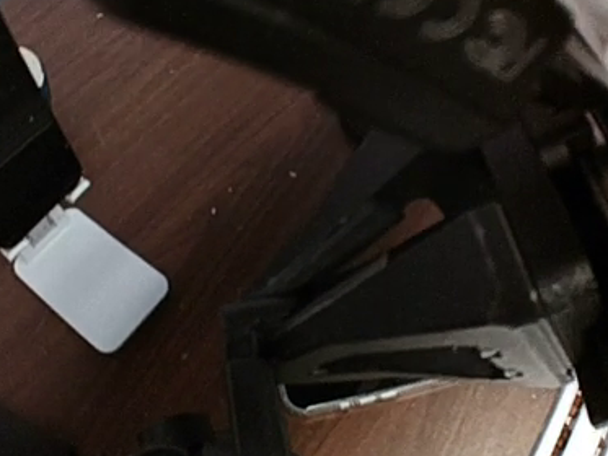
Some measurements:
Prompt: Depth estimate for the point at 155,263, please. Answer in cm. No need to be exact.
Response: 37

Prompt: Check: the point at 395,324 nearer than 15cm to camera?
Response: yes

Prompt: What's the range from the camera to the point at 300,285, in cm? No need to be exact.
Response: 12

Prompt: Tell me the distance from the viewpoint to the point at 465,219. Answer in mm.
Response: 87

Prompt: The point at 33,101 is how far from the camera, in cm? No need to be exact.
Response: 26

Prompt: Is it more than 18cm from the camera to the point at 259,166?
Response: yes

